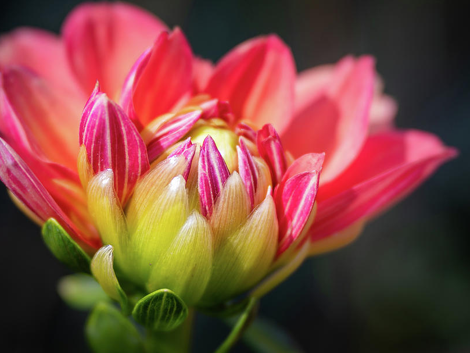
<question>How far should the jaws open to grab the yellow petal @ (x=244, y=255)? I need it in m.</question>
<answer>0.009 metres</answer>
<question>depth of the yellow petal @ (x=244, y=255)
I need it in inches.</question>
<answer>5.4 inches</answer>
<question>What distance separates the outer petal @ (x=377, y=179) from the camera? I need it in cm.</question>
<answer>14.6 centimetres</answer>
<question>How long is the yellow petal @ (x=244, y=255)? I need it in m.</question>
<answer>0.018 metres</answer>
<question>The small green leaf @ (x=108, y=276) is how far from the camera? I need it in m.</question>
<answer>0.135 metres</answer>
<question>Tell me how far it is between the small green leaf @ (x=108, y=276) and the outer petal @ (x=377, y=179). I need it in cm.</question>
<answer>4.8 centimetres</answer>
